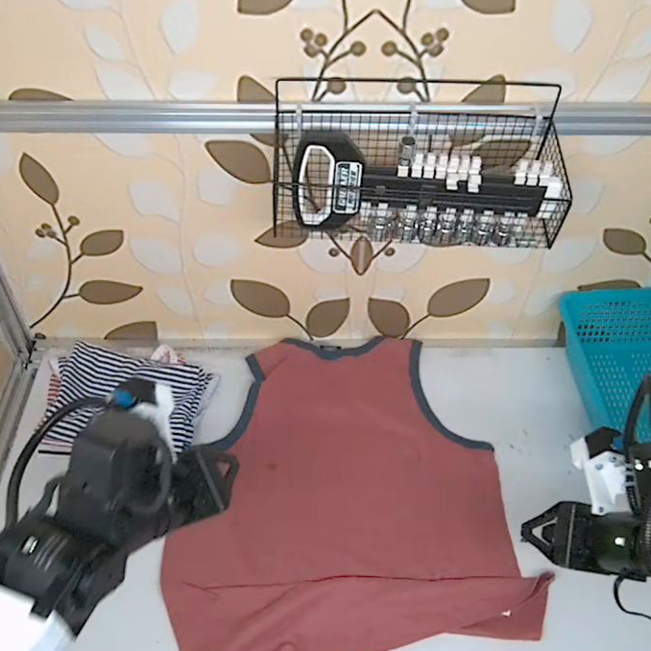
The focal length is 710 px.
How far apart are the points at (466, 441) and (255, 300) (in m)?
0.421
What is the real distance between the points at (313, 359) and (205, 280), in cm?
22.0
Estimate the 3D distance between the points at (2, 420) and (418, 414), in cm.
69.6
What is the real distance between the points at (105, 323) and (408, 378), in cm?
54.1
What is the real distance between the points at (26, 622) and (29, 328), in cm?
89.1
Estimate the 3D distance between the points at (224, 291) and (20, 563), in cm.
75.5
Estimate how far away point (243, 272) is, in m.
1.148
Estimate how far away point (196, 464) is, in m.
0.650
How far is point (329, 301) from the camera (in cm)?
119.8
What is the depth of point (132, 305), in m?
1.202
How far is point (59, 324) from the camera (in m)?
1.248
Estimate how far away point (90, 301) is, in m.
1.202
